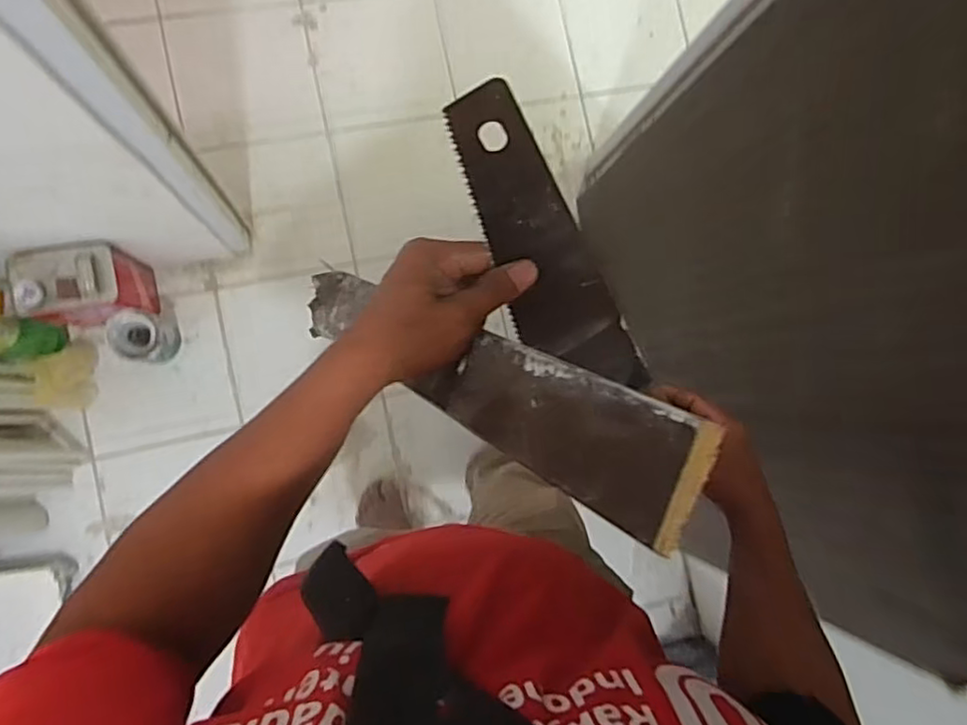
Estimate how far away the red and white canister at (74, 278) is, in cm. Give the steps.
Edges: (6, 295), (154, 274)
Actual span ≈ 29.2 cm
Span in pixels = sqrt((154 - 6)^2 + (295 - 274)^2) = 149 px
Focal length ≈ 640 px
Depth = focal length * actual span / span in pixels = 640 * 29.2 / 149 = 125.4 cm
